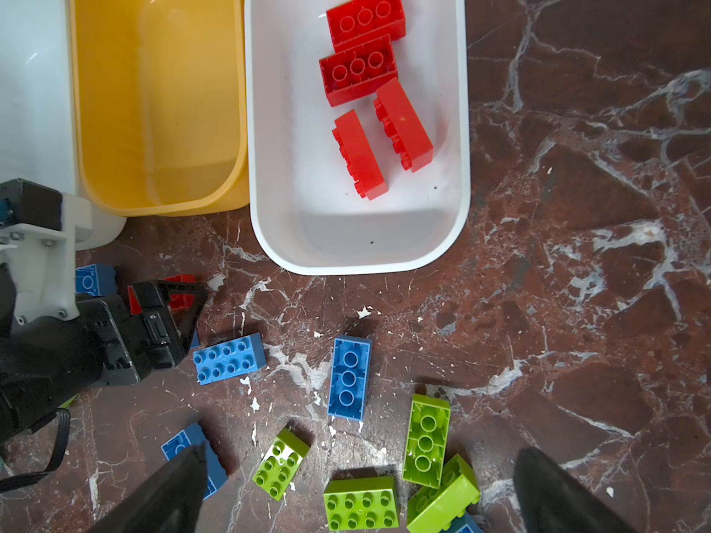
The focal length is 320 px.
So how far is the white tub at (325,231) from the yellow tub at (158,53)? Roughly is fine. 258 mm
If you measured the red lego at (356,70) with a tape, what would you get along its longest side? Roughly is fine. 64 mm
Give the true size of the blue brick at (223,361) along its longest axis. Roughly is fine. 69 mm
